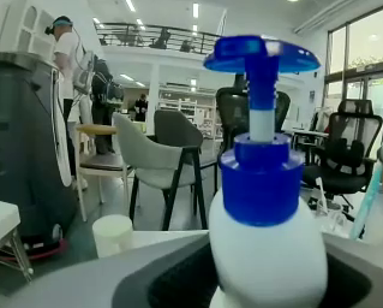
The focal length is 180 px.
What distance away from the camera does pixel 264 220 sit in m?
0.065

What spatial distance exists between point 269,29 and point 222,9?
1.860 metres

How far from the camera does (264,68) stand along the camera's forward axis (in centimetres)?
5.5

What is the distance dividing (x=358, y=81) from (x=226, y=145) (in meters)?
4.946

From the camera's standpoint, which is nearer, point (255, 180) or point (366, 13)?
point (255, 180)

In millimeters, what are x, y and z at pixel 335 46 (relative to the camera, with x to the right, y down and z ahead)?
(4447, -3623, 4028)

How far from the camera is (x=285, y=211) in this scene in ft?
0.211

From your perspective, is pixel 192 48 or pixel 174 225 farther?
pixel 192 48

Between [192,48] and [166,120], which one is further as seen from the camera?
[192,48]

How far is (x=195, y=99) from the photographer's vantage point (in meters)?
6.143

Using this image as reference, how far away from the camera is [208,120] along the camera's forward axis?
5.665 metres

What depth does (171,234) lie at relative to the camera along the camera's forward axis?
498mm

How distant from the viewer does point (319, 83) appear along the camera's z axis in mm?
4648

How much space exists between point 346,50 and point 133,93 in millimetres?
7077

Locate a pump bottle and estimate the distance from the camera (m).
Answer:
[265, 243], 0.065 m

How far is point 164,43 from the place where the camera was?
5.822 meters

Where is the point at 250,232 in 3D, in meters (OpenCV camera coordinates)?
(0.023, 0.033, 0.069)

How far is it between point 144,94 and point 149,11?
2.873 m
